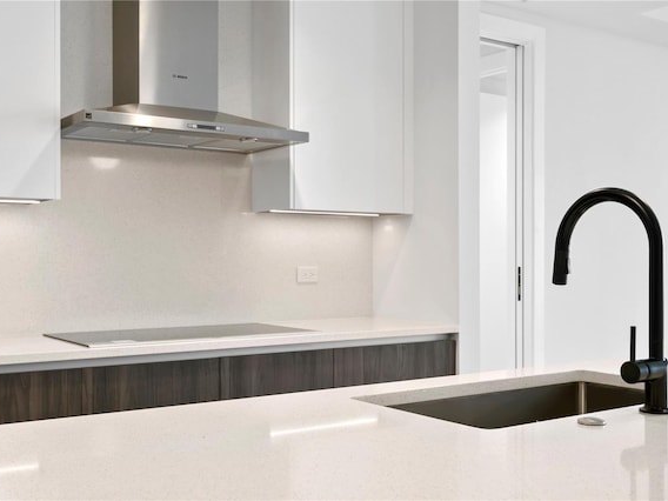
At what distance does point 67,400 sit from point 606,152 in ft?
12.2

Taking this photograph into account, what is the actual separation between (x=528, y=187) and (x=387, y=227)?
1.15 m

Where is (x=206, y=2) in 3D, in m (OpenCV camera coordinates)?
(-0.50, -0.98, 3.42)

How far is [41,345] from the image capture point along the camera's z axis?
2813 millimetres

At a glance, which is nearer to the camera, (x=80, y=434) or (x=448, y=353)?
(x=80, y=434)

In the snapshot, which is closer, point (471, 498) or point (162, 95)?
point (471, 498)

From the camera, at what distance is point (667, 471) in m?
1.13

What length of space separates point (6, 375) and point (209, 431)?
1457 millimetres

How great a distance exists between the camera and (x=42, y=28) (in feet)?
9.67

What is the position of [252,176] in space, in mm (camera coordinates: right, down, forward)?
(-356, -320, 3772)

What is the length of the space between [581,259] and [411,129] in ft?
5.71

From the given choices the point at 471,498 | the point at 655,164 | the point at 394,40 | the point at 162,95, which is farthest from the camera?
the point at 655,164

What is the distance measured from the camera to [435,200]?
3815 mm

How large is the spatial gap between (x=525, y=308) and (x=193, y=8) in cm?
253

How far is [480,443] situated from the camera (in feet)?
4.21

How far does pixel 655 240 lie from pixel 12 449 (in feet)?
3.65

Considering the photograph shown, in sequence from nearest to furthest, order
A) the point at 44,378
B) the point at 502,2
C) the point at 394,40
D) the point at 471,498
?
1. the point at 471,498
2. the point at 44,378
3. the point at 394,40
4. the point at 502,2

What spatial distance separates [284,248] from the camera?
3.89 metres

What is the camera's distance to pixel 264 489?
1031 millimetres

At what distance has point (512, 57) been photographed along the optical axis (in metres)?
4.90

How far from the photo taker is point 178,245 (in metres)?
3.58

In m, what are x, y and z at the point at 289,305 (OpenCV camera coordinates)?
(-0.20, 0.25, 3.91)

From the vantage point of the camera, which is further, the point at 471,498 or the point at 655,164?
the point at 655,164
